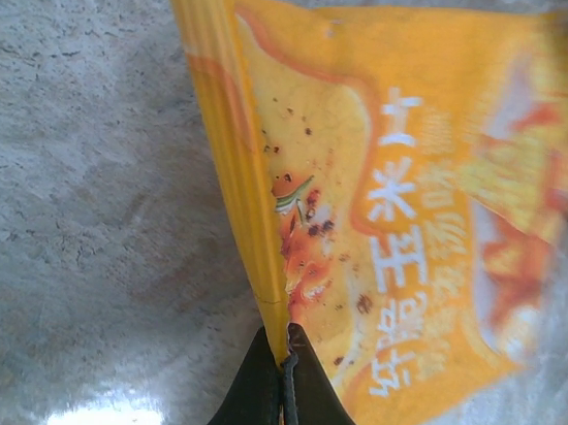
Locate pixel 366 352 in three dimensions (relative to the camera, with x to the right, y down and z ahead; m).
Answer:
(0.023, 0.039, 0.112)

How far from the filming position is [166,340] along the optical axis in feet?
0.327

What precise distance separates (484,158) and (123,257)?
0.102 metres

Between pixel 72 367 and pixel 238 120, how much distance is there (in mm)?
66

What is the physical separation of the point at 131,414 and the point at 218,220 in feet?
0.170

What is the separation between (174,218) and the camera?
96 millimetres

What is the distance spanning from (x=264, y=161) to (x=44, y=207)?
4.6 centimetres

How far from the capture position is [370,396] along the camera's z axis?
0.118 m

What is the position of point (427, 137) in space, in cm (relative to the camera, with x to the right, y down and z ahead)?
(3.8, -2.0, 10.7)

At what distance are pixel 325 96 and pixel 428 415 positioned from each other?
0.109m

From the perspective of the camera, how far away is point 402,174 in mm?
106

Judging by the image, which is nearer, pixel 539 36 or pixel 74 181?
pixel 74 181

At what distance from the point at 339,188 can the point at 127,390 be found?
0.070 meters

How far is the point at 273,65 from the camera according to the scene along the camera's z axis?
8.3cm

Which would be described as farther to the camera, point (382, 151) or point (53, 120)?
point (382, 151)

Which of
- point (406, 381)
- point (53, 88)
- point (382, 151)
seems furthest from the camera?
point (406, 381)

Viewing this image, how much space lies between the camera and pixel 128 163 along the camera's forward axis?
0.088 metres

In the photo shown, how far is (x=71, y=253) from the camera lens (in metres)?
0.085

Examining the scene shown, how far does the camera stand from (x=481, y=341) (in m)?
0.132

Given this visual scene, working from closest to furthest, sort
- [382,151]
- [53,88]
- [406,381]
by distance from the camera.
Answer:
[53,88]
[382,151]
[406,381]

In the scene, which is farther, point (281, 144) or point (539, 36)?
point (539, 36)

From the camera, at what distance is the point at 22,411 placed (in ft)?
0.276

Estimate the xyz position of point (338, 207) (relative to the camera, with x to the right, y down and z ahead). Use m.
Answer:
(0.013, -0.001, 0.097)
